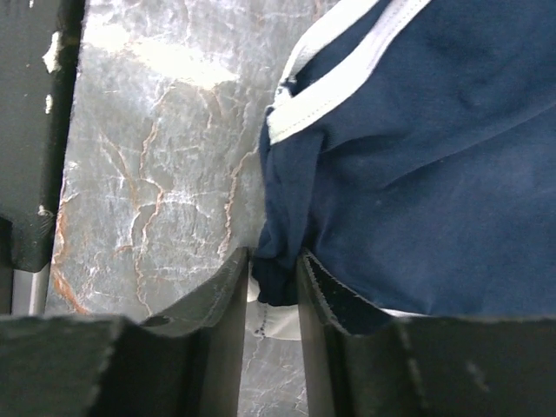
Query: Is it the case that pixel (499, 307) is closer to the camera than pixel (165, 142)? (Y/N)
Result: N
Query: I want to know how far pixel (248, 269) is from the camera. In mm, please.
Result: 136 millimetres
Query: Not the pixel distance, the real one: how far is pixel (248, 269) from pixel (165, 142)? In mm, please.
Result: 58 millimetres
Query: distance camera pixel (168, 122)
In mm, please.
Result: 125 millimetres
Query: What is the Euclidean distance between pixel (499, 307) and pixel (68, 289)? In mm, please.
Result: 204 millimetres
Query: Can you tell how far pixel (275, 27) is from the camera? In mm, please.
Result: 110 millimetres
